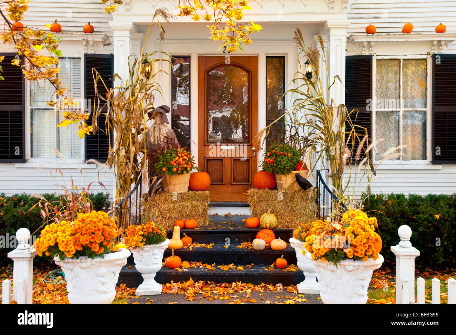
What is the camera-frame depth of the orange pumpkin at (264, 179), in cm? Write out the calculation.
Edge pixels: (253, 180), (275, 180)
True size parallel to the image plane ≈ 34.2 cm
Apparent size = 275 - 253 = 22 px
Focal length ≈ 400 px
Depth = focal length * true size / apparent size = 400 * 34.2 / 22 = 621.8 cm
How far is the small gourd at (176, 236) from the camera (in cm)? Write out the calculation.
Edge pixels: (179, 227), (171, 249)
True size parallel to the image plane ≈ 30.3 cm
Apparent size = sqrt((179 - 171)^2 + (249 - 227)^2) = 23 px
Depth = focal length * true size / apparent size = 400 * 30.3 / 23 = 527.0 cm
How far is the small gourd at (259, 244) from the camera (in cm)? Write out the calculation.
Edge pixels: (252, 244), (265, 244)
True size parallel to the image plane ≈ 17.1 cm
Apparent size = 265 - 252 = 13 px
Depth = focal length * true size / apparent size = 400 * 17.1 / 13 = 526.2 cm
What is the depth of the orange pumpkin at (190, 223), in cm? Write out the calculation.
Edge pixels: (184, 223), (197, 223)
True size parallel to the image plane ≈ 17.6 cm
Apparent size = 197 - 184 = 13 px
Depth = focal length * true size / apparent size = 400 * 17.6 / 13 = 541.5 cm
